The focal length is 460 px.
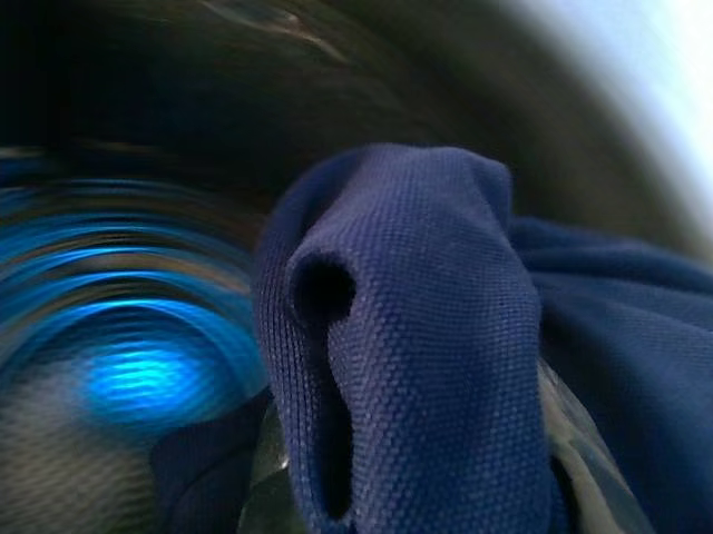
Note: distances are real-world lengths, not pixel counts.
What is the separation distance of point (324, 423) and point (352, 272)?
20 millimetres

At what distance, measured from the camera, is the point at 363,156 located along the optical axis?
84 millimetres

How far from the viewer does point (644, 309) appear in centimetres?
9.0

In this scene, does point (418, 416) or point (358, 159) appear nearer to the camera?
point (418, 416)

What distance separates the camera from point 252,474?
0.066 metres

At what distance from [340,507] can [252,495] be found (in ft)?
0.052

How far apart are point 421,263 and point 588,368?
0.042 m

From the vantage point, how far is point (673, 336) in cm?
8.0

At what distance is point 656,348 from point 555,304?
0.018 m

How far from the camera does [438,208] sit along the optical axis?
0.062m

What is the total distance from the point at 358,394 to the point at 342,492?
1.5 cm

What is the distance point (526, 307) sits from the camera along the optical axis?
58 mm

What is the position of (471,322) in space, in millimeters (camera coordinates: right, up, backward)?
(14, -7, -57)

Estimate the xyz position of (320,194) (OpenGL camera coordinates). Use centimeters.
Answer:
(-0.7, 1.2, -7.4)

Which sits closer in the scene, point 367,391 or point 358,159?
point 367,391

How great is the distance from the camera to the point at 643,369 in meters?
0.073

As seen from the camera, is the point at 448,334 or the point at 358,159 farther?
the point at 358,159

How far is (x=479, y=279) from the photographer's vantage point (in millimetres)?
60

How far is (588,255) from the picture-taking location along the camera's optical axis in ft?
0.339

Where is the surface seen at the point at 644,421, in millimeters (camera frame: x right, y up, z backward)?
(44, -24, -70)
